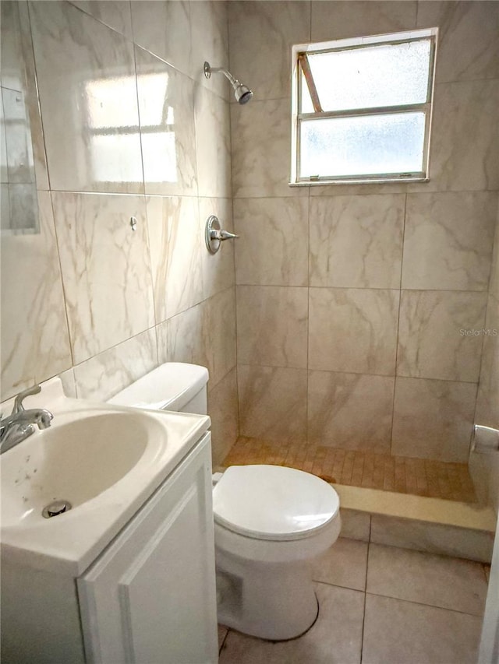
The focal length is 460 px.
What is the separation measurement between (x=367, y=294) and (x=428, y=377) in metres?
0.52

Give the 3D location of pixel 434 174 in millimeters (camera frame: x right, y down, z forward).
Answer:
(843, -717, 2096)

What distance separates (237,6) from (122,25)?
1049 mm

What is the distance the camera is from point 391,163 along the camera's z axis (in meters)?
2.25

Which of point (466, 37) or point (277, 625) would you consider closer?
point (277, 625)

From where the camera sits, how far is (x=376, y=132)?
225 centimetres

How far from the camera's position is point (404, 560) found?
1.89m

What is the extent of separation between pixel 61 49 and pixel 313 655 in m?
1.90

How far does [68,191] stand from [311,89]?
160 cm

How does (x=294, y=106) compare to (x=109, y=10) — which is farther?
(x=294, y=106)

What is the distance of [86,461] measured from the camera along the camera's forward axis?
1100 millimetres

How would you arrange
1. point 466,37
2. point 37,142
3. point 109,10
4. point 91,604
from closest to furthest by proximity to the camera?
point 91,604 < point 37,142 < point 109,10 < point 466,37

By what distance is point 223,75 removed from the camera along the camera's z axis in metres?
2.17

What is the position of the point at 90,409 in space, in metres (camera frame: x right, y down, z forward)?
(-0.40, 0.19, 1.14)

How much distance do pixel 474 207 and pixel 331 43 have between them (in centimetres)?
101

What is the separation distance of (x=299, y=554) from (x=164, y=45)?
5.78 feet

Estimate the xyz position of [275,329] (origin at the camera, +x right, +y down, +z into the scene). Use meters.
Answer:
(0.14, -0.01, 2.51)

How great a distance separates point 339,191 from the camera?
224 centimetres

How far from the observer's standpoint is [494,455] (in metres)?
1.81

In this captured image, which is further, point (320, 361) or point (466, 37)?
point (320, 361)

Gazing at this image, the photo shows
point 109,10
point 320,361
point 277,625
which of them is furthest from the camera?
point 320,361

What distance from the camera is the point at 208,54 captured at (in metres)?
2.01

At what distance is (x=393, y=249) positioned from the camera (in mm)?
2234
